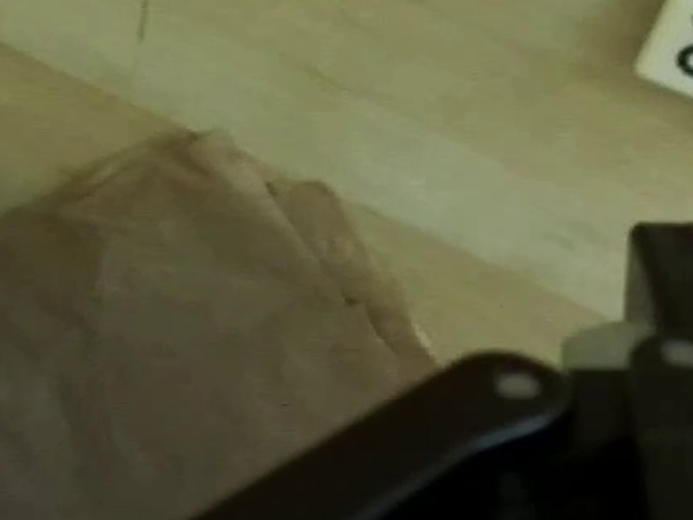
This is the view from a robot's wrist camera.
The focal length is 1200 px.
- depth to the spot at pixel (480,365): 0.12 m.
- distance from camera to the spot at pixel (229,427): 0.28 m.
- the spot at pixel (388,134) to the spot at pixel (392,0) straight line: 0.03 m.
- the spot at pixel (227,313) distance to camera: 0.26 m.
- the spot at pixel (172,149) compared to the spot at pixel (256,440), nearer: The spot at pixel (172,149).
